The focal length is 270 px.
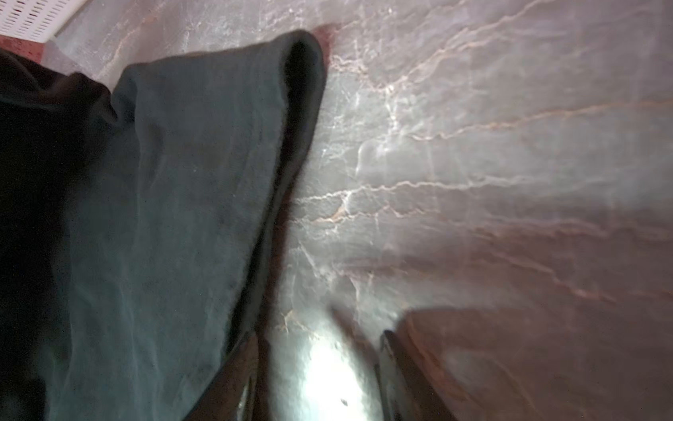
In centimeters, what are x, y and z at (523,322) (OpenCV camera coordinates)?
(5.5, 3.1, 8.7)

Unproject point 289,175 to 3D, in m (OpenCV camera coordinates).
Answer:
(-0.023, -0.016, 0.127)

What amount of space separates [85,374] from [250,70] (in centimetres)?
20.6

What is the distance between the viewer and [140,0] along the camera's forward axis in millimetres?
230

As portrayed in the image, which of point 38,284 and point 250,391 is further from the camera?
point 38,284

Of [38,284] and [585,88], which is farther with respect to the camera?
[38,284]

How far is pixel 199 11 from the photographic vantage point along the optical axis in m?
0.18

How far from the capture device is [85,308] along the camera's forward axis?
0.574ft

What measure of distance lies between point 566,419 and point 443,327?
0.112 feet

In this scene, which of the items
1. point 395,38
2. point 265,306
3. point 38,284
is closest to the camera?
point 395,38

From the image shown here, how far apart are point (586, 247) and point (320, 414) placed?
108mm

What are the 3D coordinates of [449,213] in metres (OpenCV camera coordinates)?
(0.039, 0.001, 0.098)

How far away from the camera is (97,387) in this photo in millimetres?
159

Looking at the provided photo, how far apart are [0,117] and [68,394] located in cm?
18.0

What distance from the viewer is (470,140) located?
96 millimetres

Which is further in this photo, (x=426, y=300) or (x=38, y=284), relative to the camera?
(x=38, y=284)

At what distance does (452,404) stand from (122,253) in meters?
0.19

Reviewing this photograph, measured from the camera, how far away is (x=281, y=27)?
141 millimetres

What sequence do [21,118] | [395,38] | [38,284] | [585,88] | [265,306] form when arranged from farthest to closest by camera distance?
[38,284], [21,118], [265,306], [395,38], [585,88]

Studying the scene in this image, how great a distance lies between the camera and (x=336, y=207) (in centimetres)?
11.8

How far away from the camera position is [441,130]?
10.1 cm

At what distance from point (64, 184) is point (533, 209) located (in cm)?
30.1

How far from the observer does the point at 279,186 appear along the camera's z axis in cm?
12.8
